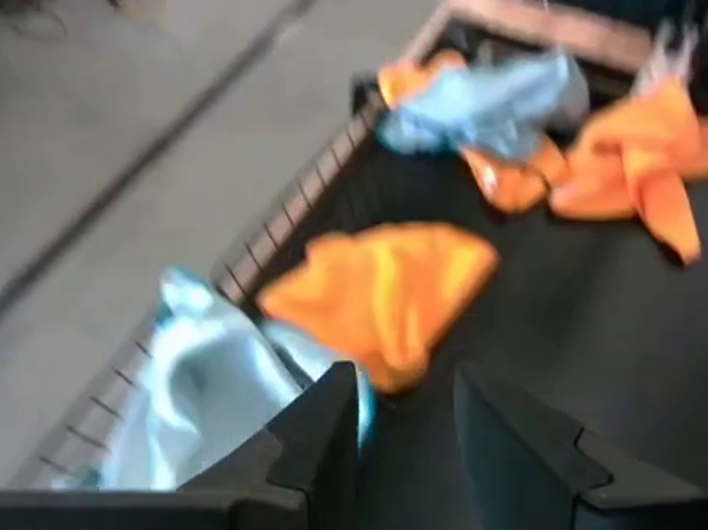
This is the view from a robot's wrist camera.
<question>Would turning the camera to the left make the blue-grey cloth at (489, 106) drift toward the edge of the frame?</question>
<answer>yes</answer>
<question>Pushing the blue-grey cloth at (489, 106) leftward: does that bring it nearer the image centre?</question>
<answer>yes</answer>
